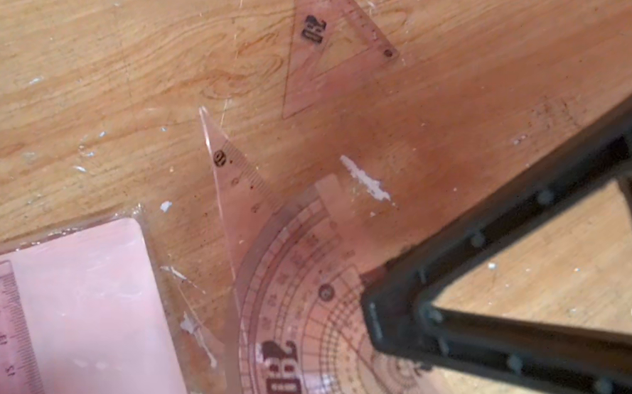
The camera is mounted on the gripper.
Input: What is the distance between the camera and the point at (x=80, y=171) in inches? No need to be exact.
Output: I'd estimate 7 inches.
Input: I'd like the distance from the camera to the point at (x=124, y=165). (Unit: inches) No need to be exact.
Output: Approximately 7 inches.
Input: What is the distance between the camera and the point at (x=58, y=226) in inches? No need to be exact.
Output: About 7 inches from the camera.
